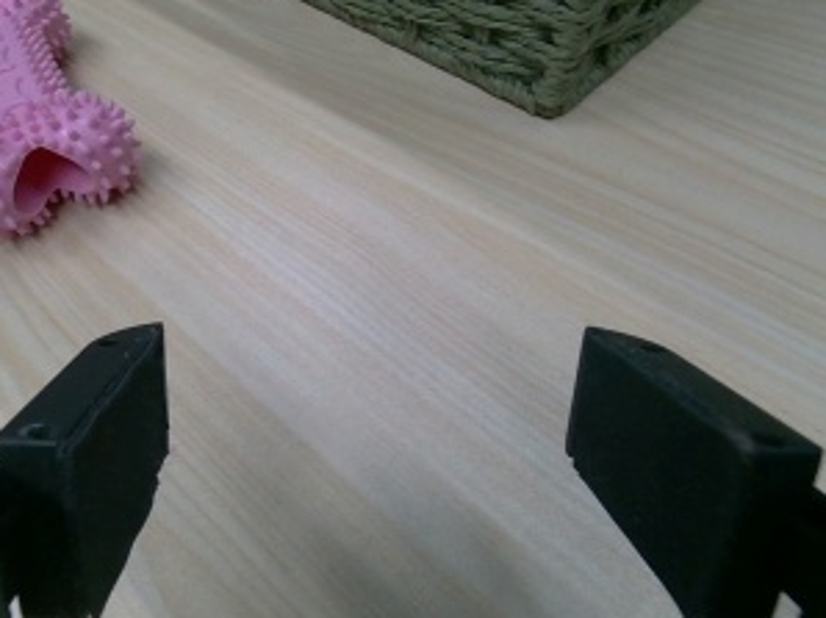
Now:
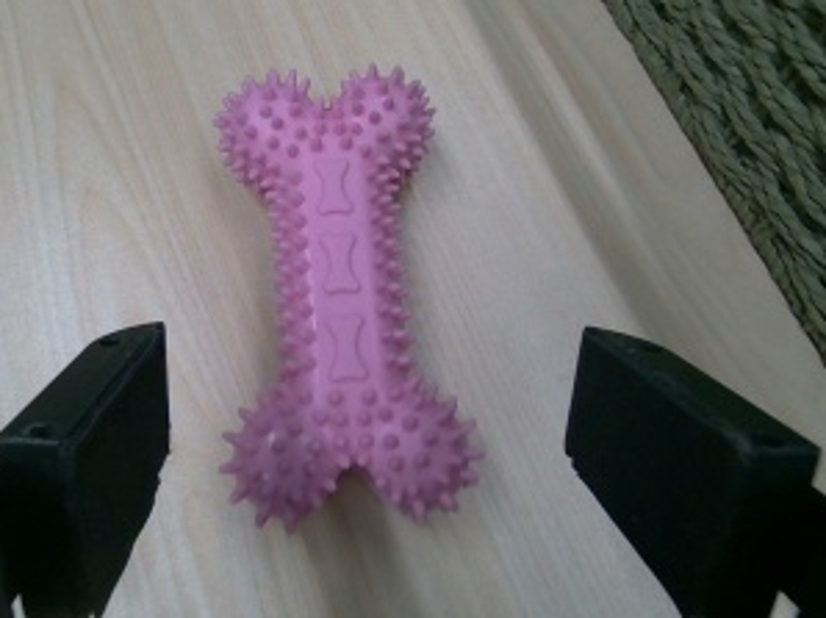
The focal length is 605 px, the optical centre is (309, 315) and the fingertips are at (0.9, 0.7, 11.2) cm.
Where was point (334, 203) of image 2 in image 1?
out of view
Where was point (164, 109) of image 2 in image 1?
out of view
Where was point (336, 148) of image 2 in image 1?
out of view
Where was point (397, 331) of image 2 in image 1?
[51, 80]
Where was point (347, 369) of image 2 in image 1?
[14, 100]
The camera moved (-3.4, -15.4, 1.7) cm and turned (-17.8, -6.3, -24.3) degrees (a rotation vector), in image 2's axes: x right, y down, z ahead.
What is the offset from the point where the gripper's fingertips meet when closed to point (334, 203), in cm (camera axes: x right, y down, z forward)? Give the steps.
In image 1: out of view, so can't triangulate
Depth by eye: about 14.9 cm
Right of the camera = (x - centre x) * depth / focal length = (334 - 309) * 14.9 / 605 = 0.6 cm
Down from the camera = (y - centre y) * depth / focal length = (203 - 315) * 14.9 / 605 = -2.8 cm
Offset = (right, down, depth) - fingertips = (0.6, -2.8, 14.9) - (0.9, 0.7, 11.2) = (-0.3, -3.5, 3.7) cm
Between the fingers? no
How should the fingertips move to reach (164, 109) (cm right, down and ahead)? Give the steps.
In image 1: out of view, so can't triangulate
Depth by eye: about 19.0 cm
Right of the camera = (x - centre x) * depth / focal length = (164 - 309) * 19.0 / 605 = -4.6 cm
Down from the camera = (y - centre y) * depth / focal length = (109 - 315) * 19.0 / 605 = -6.5 cm
Offset = (right, down, depth) - fingertips = (-4.6, -6.5, 19.0) - (0.9, 0.7, 11.2) = (-5.5, -7.2, 7.8) cm
Between the fingers? no
